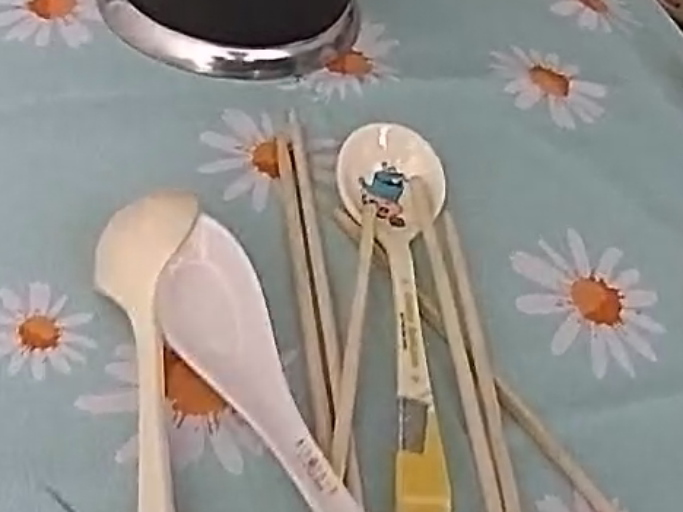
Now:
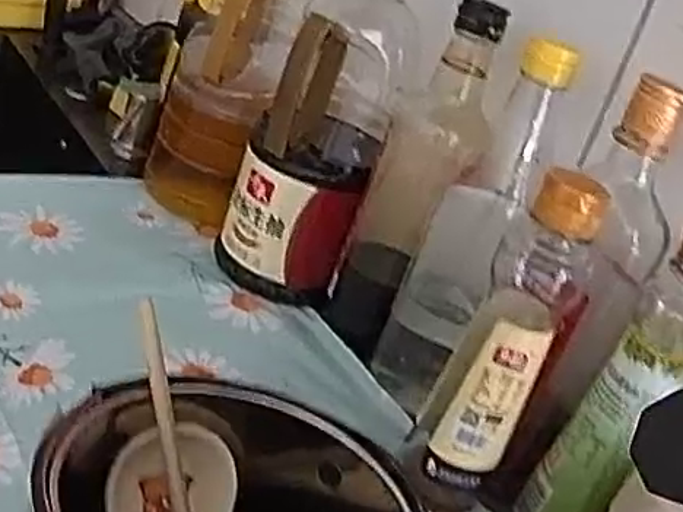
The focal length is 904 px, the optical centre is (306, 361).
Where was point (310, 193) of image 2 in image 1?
out of view
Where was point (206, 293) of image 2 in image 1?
out of view
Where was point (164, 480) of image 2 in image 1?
out of view
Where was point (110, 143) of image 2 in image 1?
out of view
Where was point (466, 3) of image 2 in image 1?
out of view
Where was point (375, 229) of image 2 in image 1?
out of view
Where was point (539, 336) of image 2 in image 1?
out of view
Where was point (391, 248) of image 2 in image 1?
out of view
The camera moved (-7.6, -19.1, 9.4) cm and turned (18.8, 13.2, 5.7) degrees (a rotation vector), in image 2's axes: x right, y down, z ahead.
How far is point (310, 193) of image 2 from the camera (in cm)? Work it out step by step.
In image 1: out of view, so can't triangulate
Depth by eye ≈ 59.4 cm
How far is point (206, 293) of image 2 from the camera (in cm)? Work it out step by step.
In image 1: out of view, so can't triangulate
Depth by eye ≈ 62.2 cm
